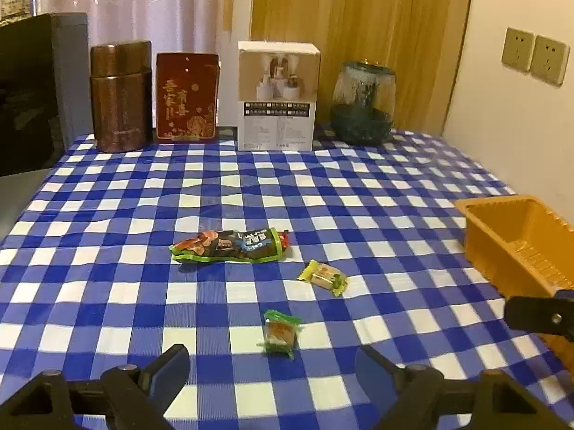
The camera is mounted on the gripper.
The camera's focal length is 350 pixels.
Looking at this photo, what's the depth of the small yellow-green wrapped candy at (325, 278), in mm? 323 millimeters.
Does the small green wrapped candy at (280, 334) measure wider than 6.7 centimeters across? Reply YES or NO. NO.
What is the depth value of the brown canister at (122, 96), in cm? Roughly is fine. 48 centimeters.
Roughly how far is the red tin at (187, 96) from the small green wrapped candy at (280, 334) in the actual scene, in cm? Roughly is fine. 45 centimeters.
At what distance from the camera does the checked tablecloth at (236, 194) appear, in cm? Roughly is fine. 45 centimeters.
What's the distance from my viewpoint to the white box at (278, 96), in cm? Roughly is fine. 52 centimeters.
